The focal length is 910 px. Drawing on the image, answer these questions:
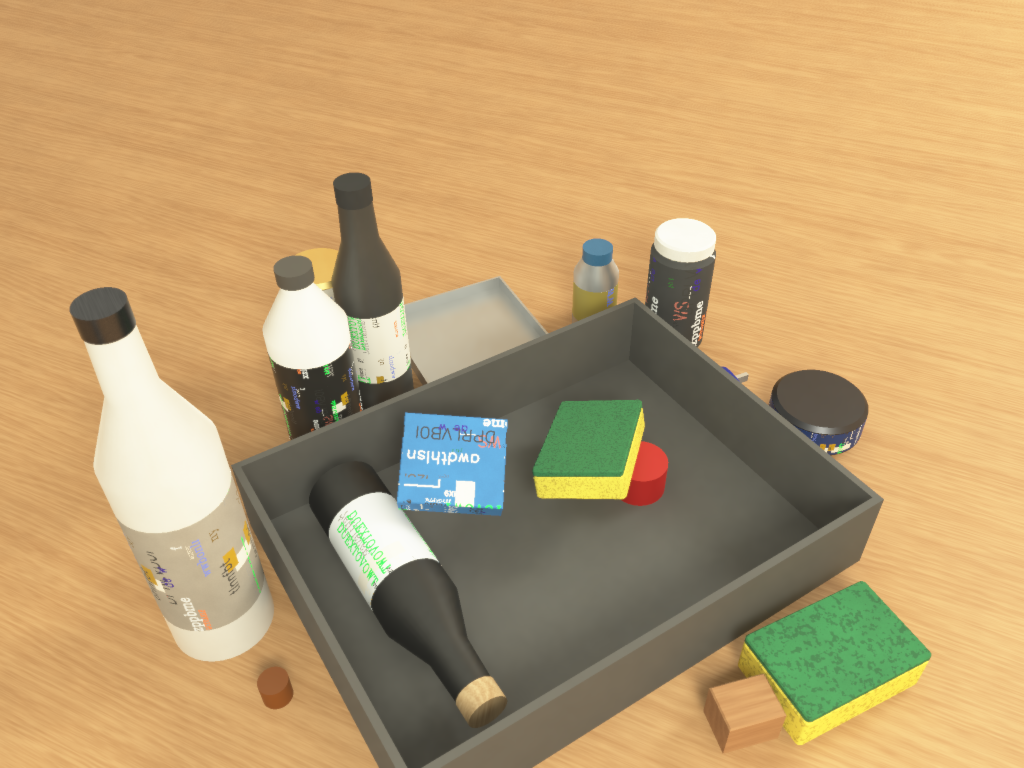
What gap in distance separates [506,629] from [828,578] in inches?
10.08

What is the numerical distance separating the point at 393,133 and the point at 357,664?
83.8cm

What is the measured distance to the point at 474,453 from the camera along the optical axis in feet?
2.28

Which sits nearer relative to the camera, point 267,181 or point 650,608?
point 650,608

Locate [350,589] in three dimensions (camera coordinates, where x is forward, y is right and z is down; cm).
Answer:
(71.0, -12.6, 16.1)

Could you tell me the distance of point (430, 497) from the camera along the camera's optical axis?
682 mm

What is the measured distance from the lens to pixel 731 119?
4.267ft

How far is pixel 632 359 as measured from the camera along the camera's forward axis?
0.90 meters

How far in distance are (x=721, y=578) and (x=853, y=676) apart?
0.13 meters

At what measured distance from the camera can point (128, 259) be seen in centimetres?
105.8

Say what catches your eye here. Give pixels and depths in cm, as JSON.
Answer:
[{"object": "bottle", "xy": [309, 351], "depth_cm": 72.5}, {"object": "box", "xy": [452, 464], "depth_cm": 69.1}]

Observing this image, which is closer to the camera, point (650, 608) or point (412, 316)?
point (650, 608)

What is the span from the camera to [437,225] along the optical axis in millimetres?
1103

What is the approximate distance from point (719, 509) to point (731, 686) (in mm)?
184

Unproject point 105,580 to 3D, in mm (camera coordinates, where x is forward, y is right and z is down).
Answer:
(723, -324, 157)

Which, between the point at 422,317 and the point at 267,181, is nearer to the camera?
the point at 422,317

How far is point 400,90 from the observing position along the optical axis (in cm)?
138.7

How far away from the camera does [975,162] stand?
119.9 cm
